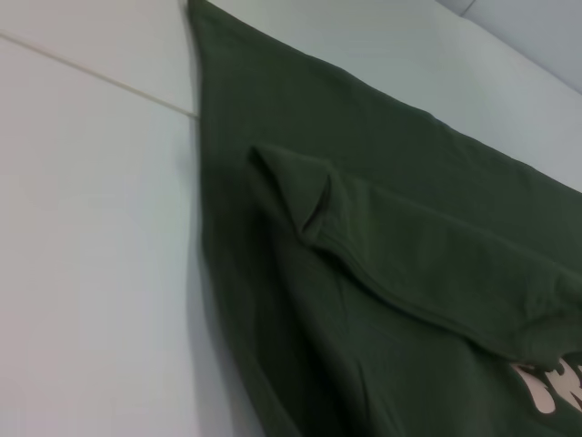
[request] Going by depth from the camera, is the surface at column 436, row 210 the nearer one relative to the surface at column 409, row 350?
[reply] no
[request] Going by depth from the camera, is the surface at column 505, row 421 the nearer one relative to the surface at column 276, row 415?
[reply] no
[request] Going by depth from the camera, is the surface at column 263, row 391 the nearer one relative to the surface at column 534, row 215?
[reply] yes
